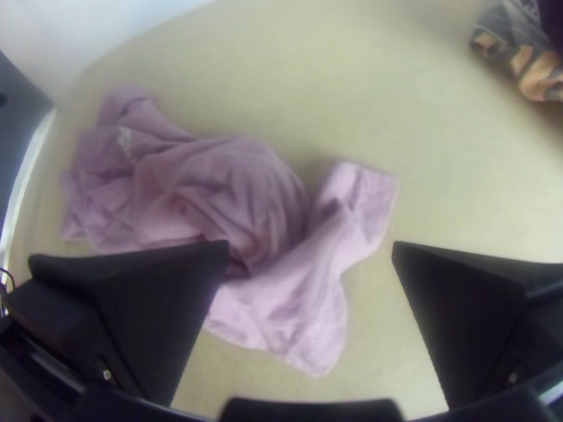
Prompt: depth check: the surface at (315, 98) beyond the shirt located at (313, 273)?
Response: Yes

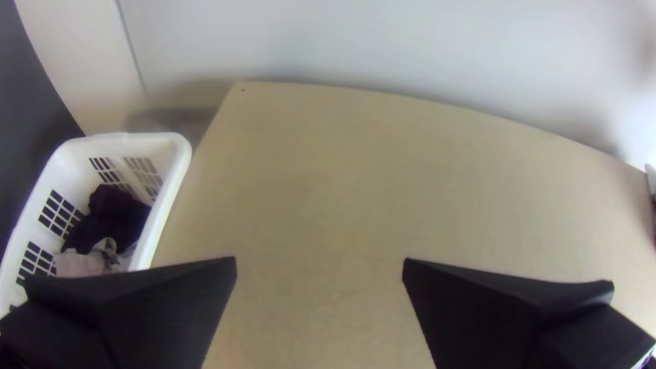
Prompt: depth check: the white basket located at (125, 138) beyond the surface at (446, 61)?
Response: No

